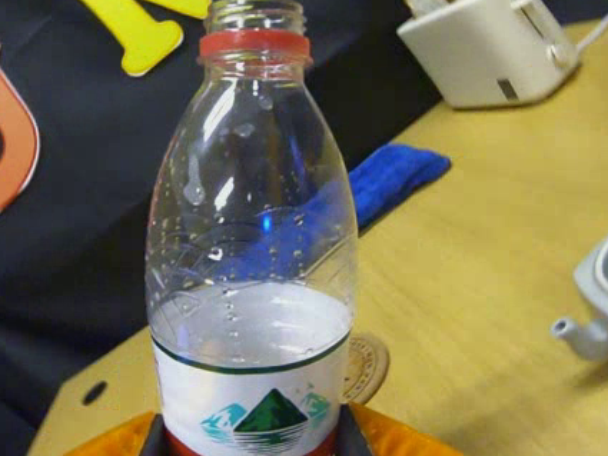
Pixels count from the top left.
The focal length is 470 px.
<question>Please report the distance between the lens and the surface at (92, 140).</question>
<answer>0.602m.</answer>
<question>ok so the surface at (518, 2) and the surface at (96, 9), which one is further away from the camera in this shot</question>
<answer>The surface at (96, 9).</answer>
<question>Who is nearer to the camera, the surface at (402, 256) or the surface at (494, 326)?</question>
<answer>The surface at (494, 326).</answer>
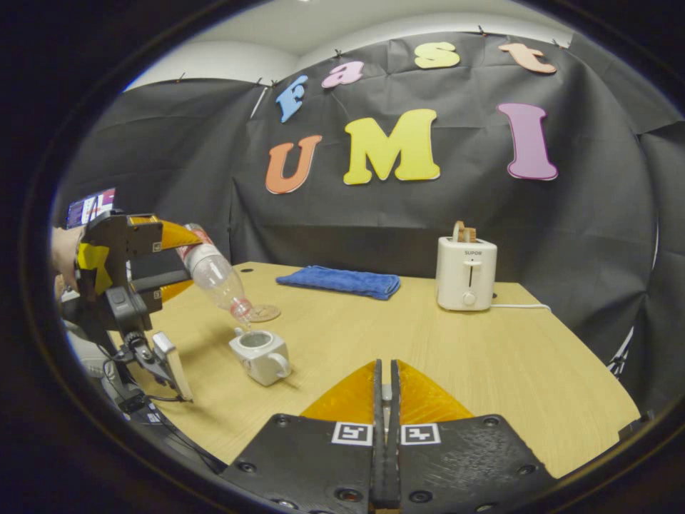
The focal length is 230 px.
<question>Please report the distance between the lens and the teapot near (260, 355).</question>
<answer>0.226m.</answer>
<question>ok so the light wooden worktop near (431, 343) and the surface at (302, 235), which one is further away from the camera in this shot</question>
<answer>The surface at (302, 235).</answer>
<question>Who is nearer to the camera, the surface at (466, 318) or the surface at (448, 338)?</question>
<answer>The surface at (448, 338).</answer>
